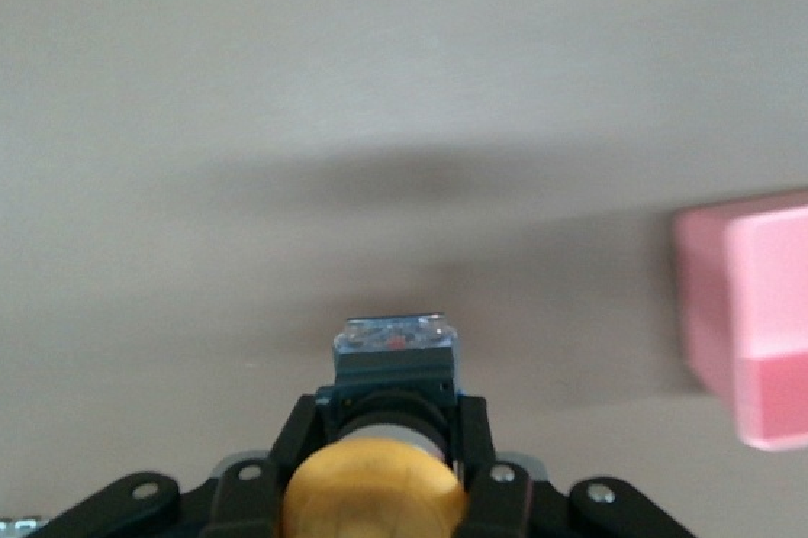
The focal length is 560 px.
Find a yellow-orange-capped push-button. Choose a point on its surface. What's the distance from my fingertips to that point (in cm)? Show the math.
Where the fingertips would meet: at (394, 431), depth ≈ 16.4 cm
Yellow-orange-capped push-button: at (372, 503), depth ≈ 10.7 cm
Forward = object depth - fingertip depth = 10.7 - 16.4 = -5.7 cm
Right of the fingertips ≈ -0.1 cm
Down from the fingertips ≈ -0.6 cm
Distance = sqrt(forward^2 + right^2 + down^2) = sqrt((-5.7)^2 + (-0.1)^2 + (-0.6)^2) = 5.7 cm
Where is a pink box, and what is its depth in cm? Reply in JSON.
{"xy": [786, 271], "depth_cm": 31.1}
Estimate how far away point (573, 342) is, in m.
0.320
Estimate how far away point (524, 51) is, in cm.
29.5
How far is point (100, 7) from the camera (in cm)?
28.6
